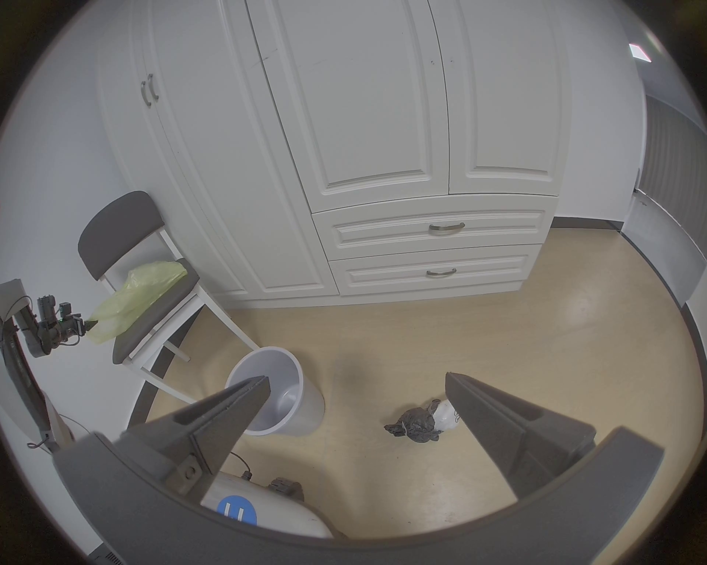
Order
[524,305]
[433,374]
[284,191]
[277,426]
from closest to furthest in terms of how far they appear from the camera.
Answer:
[277,426]
[284,191]
[433,374]
[524,305]

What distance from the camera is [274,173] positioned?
1.509 ft

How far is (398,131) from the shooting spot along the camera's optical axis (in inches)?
14.59

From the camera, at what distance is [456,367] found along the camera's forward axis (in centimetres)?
55.4

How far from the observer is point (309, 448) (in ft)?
1.503

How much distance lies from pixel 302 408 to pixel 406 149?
0.659 m

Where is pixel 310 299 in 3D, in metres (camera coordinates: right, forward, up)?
(-0.193, 0.853, -0.073)

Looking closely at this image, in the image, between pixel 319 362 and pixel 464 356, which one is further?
pixel 319 362

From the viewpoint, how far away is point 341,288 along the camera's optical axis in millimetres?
767

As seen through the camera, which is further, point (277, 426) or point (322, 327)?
point (322, 327)

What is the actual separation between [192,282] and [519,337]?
43.58 inches

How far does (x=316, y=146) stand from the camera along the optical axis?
409mm

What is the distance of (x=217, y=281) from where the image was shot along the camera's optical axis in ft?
2.680

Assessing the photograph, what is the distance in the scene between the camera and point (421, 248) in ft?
1.940

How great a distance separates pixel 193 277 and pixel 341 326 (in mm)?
563

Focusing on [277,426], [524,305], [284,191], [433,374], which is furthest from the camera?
[524,305]

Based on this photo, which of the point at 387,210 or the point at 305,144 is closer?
the point at 305,144

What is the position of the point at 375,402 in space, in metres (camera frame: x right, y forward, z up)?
(0.072, 0.536, -0.371)

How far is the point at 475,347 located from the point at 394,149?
67.1 cm

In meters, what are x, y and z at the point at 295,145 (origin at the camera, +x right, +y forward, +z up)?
(-0.145, 0.407, 0.350)

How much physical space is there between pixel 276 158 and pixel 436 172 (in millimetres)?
421

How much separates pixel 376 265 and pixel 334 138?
415 mm

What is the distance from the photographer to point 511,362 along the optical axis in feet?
1.657
